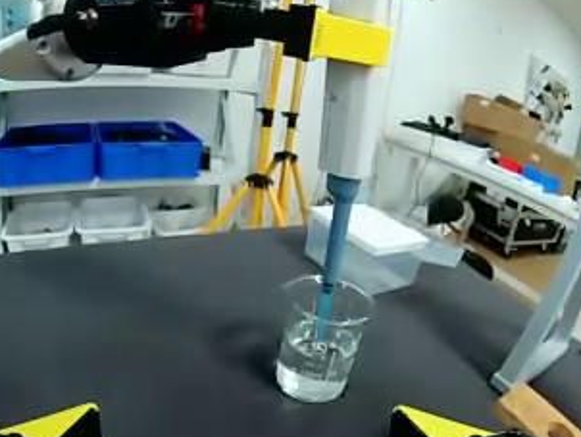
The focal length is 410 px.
Q: which of the spot at pixel [291, 60] and the spot at pixel [145, 77] does the camera see from farther away
A: The spot at pixel [291, 60].
Q: How far back from the lens is the spot at pixel [578, 126]?
A: 4.63 meters.
Q: Calculate the distance from the spot at pixel [499, 106] to the spot at pixel [291, 60].
A: 1.84 meters.
Q: How far away from the viewer does the spot at pixel [149, 77] sit?
A: 1.43 meters.
Q: please estimate depth for the spot at pixel [499, 106]
A: 2.94 meters.
Q: How far into the scene is the spot at pixel [381, 203], counting from the camera?
A: 2.92 meters.
Q: What's the z-distance of the spot at pixel [208, 143] from the camera?
A: 2.22 meters.
Q: Measure how far the spot at pixel [145, 77] and the spot at pixel [578, 126] are from each other.
A: 5.72 meters.
